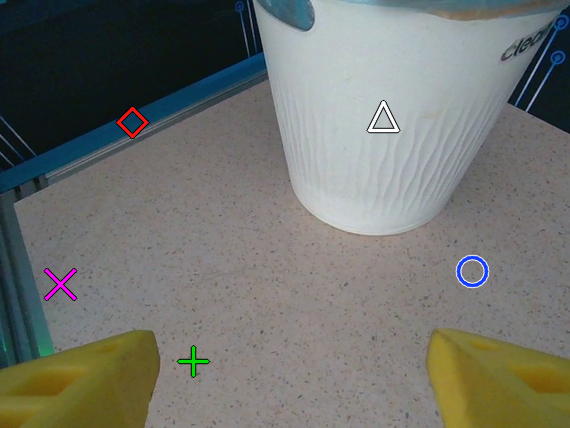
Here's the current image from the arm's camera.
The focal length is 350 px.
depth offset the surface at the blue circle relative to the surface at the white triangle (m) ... 0.109
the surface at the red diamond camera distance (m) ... 0.616
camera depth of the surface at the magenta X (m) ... 0.418
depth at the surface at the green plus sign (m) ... 0.352
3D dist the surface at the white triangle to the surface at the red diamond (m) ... 0.497
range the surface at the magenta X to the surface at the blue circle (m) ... 0.482
